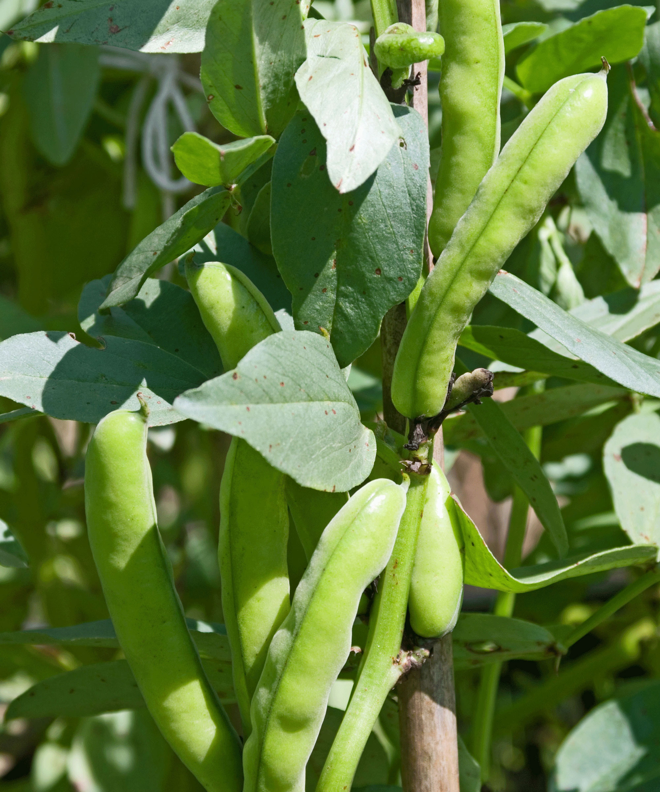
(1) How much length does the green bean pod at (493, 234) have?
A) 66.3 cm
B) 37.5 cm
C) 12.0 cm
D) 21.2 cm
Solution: C
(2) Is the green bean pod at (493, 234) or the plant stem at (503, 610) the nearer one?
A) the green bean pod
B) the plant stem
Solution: A
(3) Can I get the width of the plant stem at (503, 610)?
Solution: 0.8 cm.
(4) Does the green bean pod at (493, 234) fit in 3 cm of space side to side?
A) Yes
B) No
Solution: A
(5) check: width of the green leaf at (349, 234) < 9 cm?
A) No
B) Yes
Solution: B
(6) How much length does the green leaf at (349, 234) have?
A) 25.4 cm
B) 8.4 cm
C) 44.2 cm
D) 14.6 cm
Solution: B
